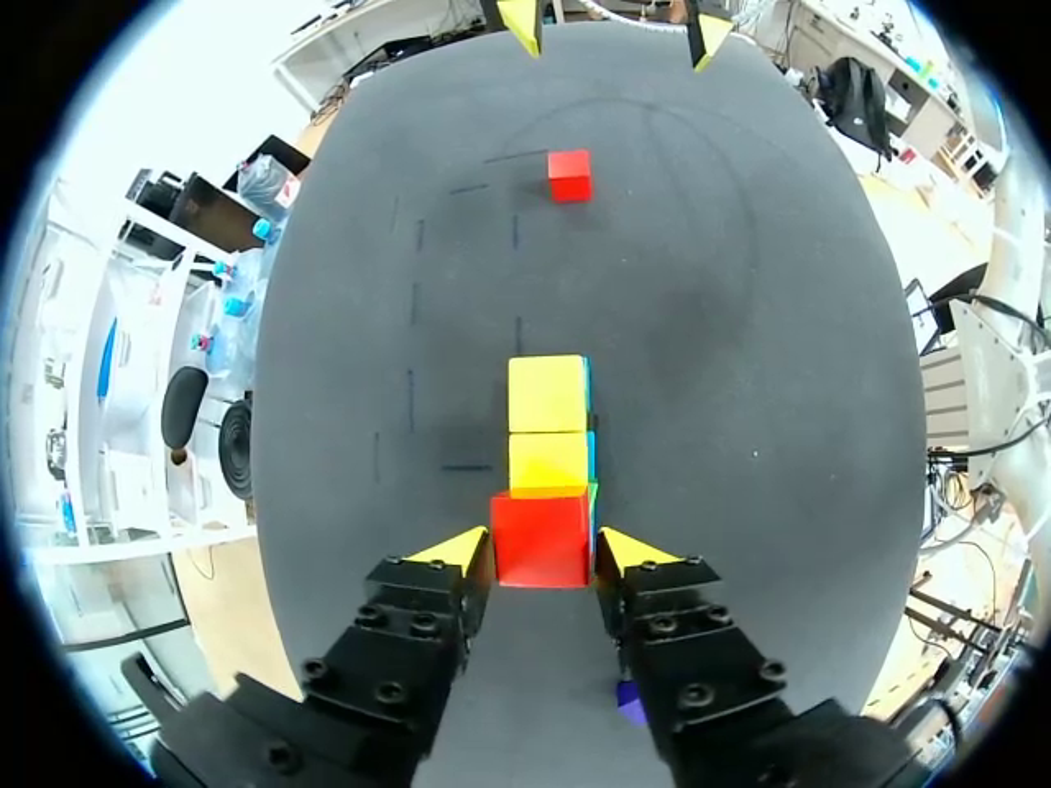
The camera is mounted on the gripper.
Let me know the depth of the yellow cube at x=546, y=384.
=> 5.4 inches
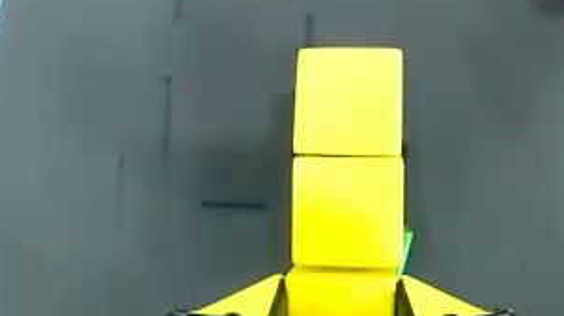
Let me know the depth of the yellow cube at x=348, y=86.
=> 4.3 inches
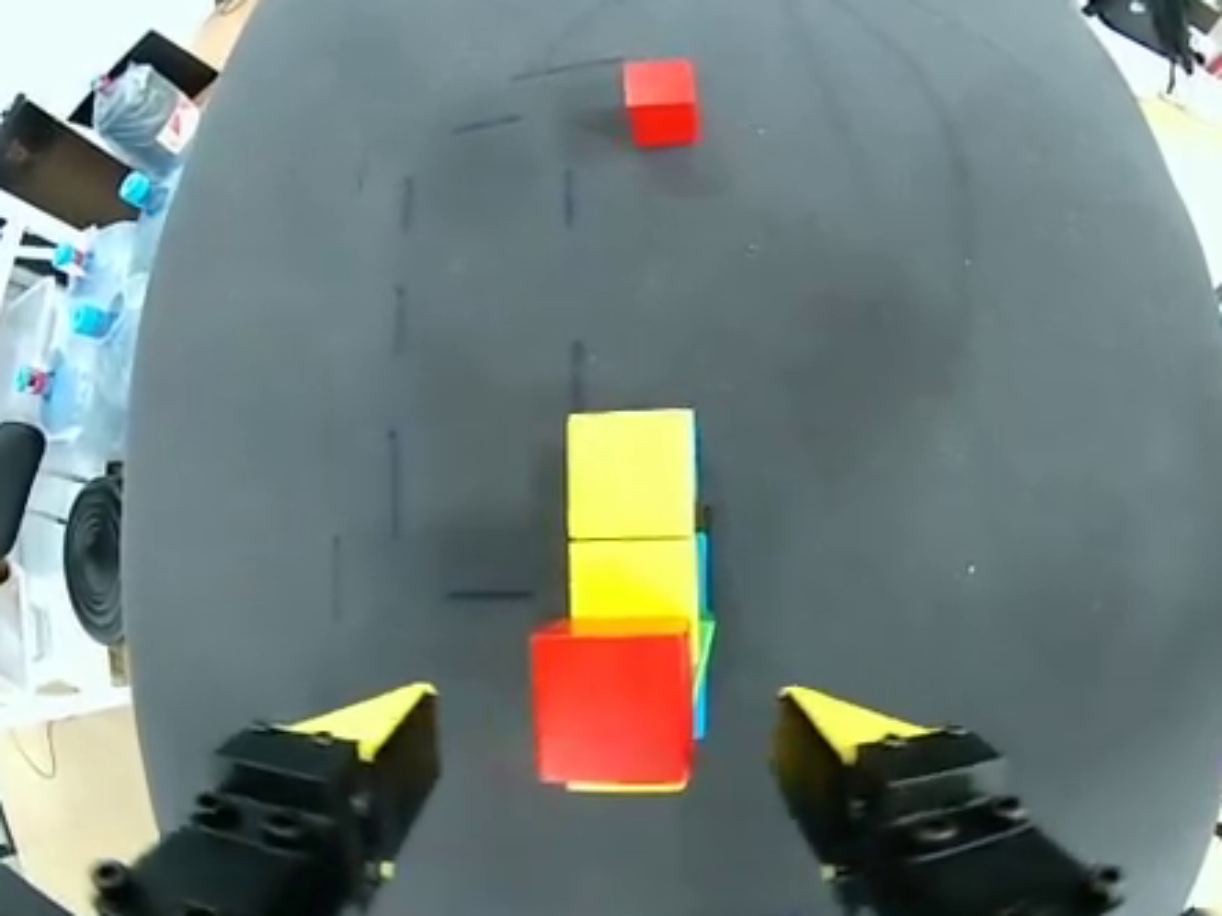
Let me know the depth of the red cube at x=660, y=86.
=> 8.4 inches
